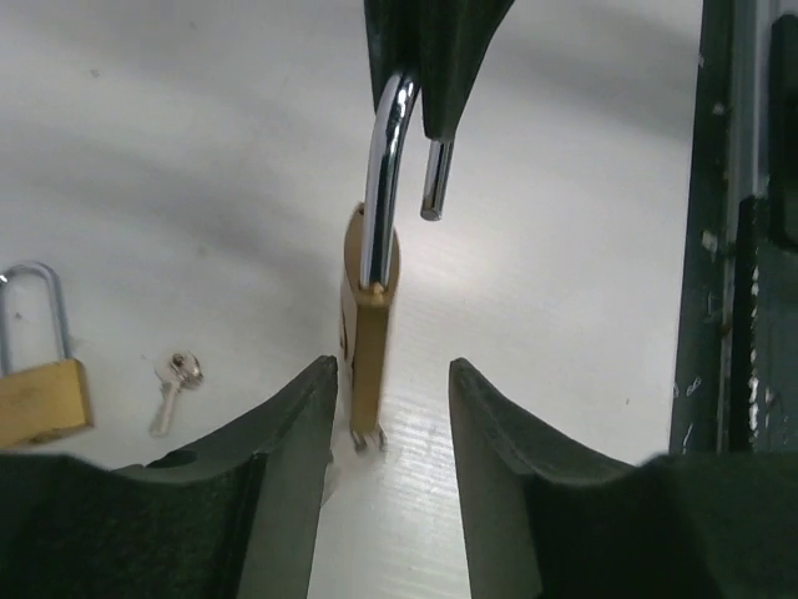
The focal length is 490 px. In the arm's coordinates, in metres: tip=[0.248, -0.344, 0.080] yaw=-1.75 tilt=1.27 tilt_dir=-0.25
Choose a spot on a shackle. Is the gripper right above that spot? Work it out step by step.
Shackle: at (38, 268)
Where the gripper would land: (361, 405)
Offset right in the picture ≈ -0.134 m
Offset up in the picture ≈ 0.049 m
Picture right, in the arm's axes = (cos(yaw), sin(yaw)) = (cos(-1.75), sin(-1.75)) = (-0.178, -0.984)
Picture up, in the arm's axes = (-sin(yaw), cos(yaw)) = (0.984, -0.178)
Move = offset right × picture right + offset up × picture up = -0.134 × (-0.178, -0.984) + 0.049 × (0.984, -0.178) = (0.072, 0.123) m
Target = tip + move = (0.248, -0.344) + (0.072, 0.123) = (0.320, -0.221) m
Distance to move = √(0.072² + 0.123²) = 0.143 m
Lined up (within 0.02 m)? 0.143 ≥ 0.02, so no
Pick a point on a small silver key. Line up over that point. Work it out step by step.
Small silver key: at (178, 371)
Where the gripper would land: (361, 405)
Offset right in the picture ≈ -0.074 m
Offset up in the picture ≈ 0.010 m
Picture right, in the arm's axes = (cos(yaw), sin(yaw)) = (cos(-1.75), sin(-1.75)) = (-0.178, -0.984)
Picture up, in the arm's axes = (-sin(yaw), cos(yaw)) = (0.984, -0.178)
Move = offset right × picture right + offset up × picture up = -0.074 × (-0.178, -0.984) + 0.010 × (0.984, -0.178) = (0.023, 0.071) m
Target = tip + move = (0.248, -0.344) + (0.023, 0.071) = (0.271, -0.273) m
Distance to move = √(0.023² + 0.071²) = 0.075 m
Lined up before moving (within 0.02 m)? 0.075 ≥ 0.02, so no
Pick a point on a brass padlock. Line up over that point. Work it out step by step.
Brass padlock: at (43, 398)
Where the gripper would land: (361, 405)
Offset right in the picture ≈ -0.117 m
Offset up in the picture ≈ -0.004 m
Picture right, in the arm's axes = (cos(yaw), sin(yaw)) = (cos(-1.75), sin(-1.75)) = (-0.178, -0.984)
Picture up, in the arm's axes = (-sin(yaw), cos(yaw)) = (0.984, -0.178)
Move = offset right × picture right + offset up × picture up = -0.117 × (-0.178, -0.984) + (-0.004) × (0.984, -0.178) = (0.017, 0.116) m
Target = tip + move = (0.248, -0.344) + (0.017, 0.116) = (0.265, -0.228) m
Distance to move = √(0.017² + 0.116²) = 0.117 m
Lined up before moving (within 0.02 m)? 0.117 ≥ 0.02, so no
